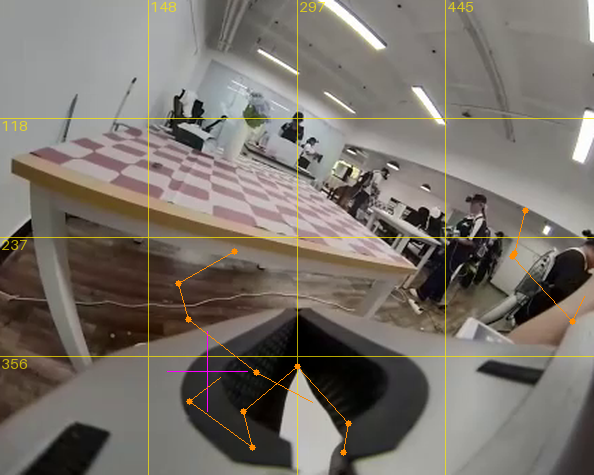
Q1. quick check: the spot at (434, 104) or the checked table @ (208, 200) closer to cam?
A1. checked table @ (208, 200)

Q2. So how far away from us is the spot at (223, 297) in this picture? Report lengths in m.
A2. 1.11

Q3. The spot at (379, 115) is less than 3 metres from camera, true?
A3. No.

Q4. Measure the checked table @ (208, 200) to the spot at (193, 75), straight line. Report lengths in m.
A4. 4.82

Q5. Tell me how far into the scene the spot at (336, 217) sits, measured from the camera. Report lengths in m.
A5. 0.78

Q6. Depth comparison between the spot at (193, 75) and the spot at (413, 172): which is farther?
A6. spot at (413, 172)

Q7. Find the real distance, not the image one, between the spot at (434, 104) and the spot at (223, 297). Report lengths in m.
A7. 4.02

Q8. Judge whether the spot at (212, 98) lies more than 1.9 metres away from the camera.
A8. Yes.

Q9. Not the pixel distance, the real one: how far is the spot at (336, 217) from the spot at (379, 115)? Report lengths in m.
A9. 5.18

